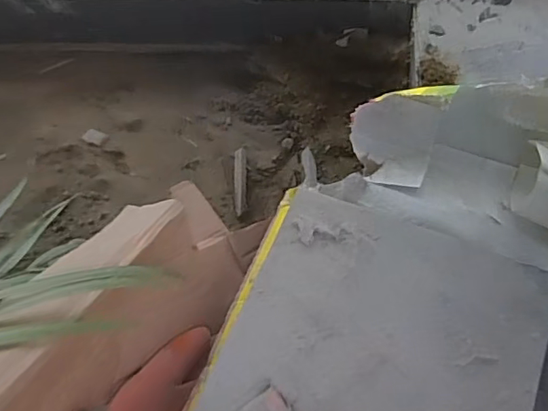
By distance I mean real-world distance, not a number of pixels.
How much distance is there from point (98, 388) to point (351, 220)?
0.278m

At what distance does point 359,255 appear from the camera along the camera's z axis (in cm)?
45.3

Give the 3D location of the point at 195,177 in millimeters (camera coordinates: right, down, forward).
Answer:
(-94, -36, 665)

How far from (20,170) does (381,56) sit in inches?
18.36

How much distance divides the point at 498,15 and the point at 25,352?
54.3 centimetres

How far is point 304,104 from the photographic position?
64.0 cm

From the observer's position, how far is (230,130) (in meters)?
0.664

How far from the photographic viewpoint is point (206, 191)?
659 millimetres

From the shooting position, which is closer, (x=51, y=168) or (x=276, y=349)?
(x=276, y=349)

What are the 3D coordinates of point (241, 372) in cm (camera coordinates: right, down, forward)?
(-2.4, 13.2, 43.3)

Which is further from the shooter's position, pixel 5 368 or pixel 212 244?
pixel 212 244

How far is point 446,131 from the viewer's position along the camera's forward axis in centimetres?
48.4

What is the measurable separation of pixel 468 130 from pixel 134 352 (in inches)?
15.05

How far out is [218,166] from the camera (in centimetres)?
66.4

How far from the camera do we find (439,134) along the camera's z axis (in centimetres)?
48.6

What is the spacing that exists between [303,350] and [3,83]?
554 mm

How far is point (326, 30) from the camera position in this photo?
2.076 feet

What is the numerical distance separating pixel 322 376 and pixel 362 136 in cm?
22.4

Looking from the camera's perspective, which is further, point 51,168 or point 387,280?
point 51,168

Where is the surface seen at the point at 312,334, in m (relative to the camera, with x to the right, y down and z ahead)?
(0.033, 0.105, 0.435)

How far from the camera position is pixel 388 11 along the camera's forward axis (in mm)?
605

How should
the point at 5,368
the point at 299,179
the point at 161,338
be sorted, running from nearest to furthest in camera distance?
the point at 5,368 < the point at 161,338 < the point at 299,179

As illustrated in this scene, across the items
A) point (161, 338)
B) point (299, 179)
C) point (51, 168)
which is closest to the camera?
point (161, 338)
